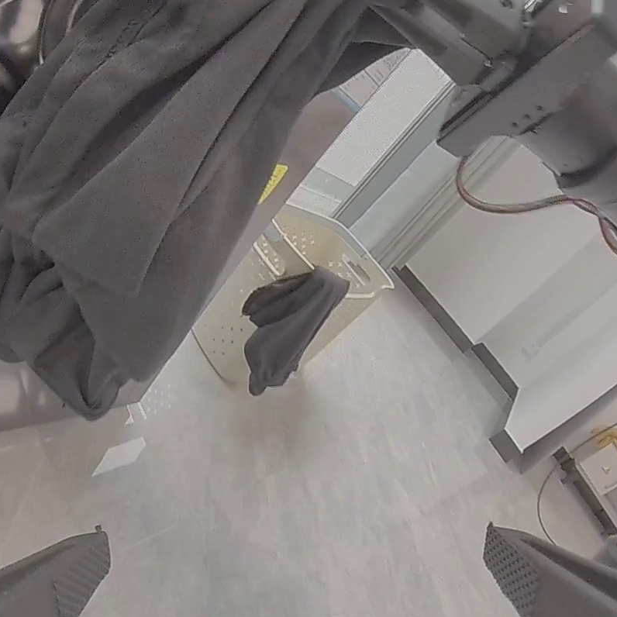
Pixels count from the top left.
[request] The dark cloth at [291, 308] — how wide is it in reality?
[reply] Something like 14.4 cm.
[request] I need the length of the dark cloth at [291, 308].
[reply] Looks like 21.9 cm.
